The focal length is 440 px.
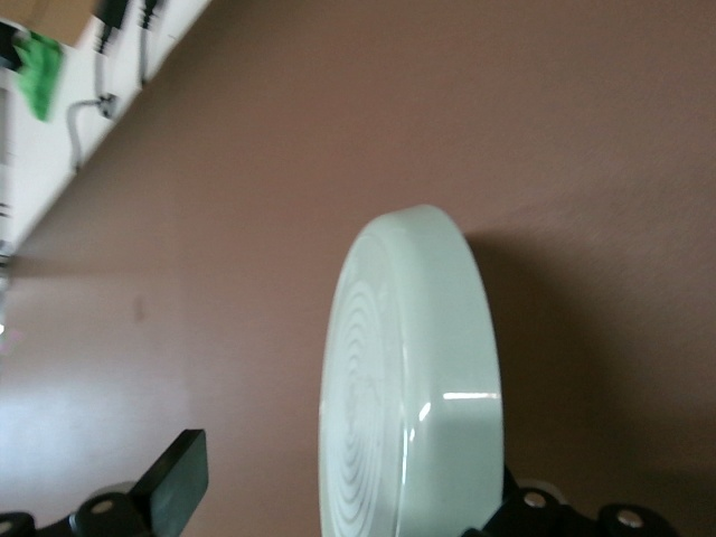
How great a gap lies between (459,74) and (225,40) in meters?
0.27

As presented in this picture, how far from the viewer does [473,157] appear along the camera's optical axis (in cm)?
23.2

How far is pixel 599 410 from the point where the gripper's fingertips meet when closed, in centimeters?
11.4

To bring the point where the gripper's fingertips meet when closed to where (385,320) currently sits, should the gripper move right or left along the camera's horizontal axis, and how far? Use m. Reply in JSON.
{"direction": "right", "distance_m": 0.018}

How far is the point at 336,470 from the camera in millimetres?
192

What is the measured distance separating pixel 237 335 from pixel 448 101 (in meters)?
0.24

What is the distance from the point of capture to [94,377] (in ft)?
1.85

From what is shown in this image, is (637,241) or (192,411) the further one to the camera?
(192,411)

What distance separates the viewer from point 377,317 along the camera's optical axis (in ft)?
0.52

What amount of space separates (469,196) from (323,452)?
15.3cm

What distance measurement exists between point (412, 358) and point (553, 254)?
11.4 cm

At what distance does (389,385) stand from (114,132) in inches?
23.67

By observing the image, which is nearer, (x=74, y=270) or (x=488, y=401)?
(x=488, y=401)

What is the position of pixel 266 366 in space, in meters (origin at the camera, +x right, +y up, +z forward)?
(-0.073, -0.072, 0.335)

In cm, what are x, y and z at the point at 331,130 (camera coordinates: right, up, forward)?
(-2.1, 10.1, 30.5)

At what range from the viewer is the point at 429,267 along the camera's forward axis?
139mm

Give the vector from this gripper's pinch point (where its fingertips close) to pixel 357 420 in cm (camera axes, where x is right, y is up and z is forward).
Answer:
(0.9, 0.5, 0.5)

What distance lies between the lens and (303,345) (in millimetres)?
309

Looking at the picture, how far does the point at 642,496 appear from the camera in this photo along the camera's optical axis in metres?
0.17

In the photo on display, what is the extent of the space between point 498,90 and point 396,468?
19.4 centimetres

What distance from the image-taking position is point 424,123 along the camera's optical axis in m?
0.25

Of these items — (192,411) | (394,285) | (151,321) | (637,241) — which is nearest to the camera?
(394,285)

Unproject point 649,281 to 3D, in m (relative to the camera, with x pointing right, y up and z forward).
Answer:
(0.118, -0.003, 0.176)

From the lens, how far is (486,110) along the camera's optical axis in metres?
0.23

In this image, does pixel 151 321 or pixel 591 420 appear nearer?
pixel 591 420

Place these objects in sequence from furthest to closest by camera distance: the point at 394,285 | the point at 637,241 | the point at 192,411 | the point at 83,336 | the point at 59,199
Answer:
1. the point at 59,199
2. the point at 83,336
3. the point at 192,411
4. the point at 637,241
5. the point at 394,285

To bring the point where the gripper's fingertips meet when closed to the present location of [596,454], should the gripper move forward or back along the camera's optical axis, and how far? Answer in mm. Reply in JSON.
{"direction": "forward", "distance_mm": 20}
